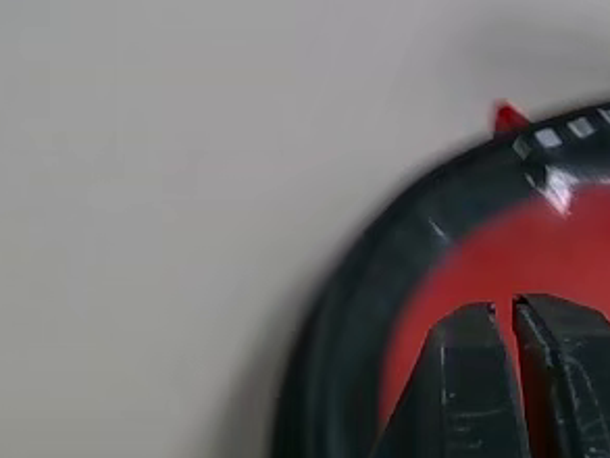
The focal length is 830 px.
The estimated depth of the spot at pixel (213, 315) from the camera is 18.1 centimeters.
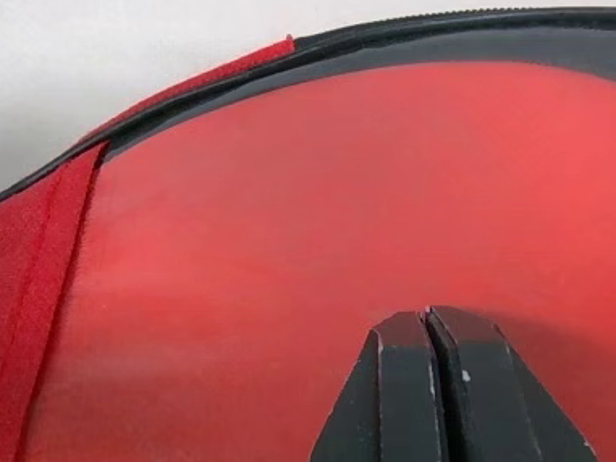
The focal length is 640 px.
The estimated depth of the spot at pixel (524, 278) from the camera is 10.7 centimeters.
